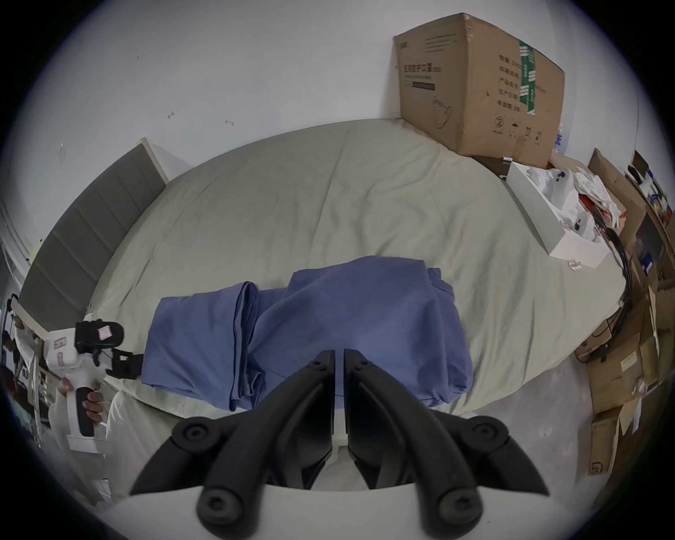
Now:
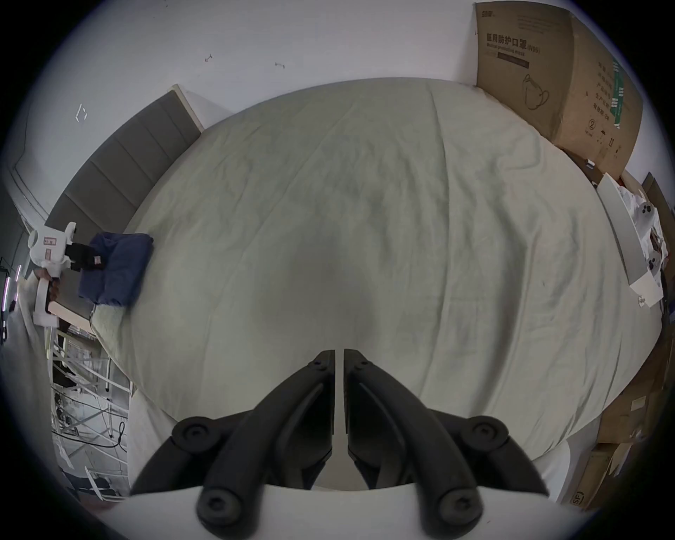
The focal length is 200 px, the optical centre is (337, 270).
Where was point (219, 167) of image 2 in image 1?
[178, 221]
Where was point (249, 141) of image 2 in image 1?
[201, 197]
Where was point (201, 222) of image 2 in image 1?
[165, 264]
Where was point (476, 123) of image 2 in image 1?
[374, 156]
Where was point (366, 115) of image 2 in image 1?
[284, 168]
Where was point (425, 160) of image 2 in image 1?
[312, 202]
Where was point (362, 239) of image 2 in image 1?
[254, 266]
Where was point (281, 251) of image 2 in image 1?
[210, 279]
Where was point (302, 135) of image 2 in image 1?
[236, 192]
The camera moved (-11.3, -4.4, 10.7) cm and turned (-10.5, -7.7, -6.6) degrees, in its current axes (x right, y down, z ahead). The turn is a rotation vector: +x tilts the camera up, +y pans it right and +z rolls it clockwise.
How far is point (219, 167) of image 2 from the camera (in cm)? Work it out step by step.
Match in image 1: (178, 221)
Lens distortion: too large to triangulate
Depth by eye ≈ 38.6 cm
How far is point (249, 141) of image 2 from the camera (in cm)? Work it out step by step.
Match in image 1: (201, 197)
Lens distortion: too large to triangulate
Depth by eye ≈ 42.4 cm
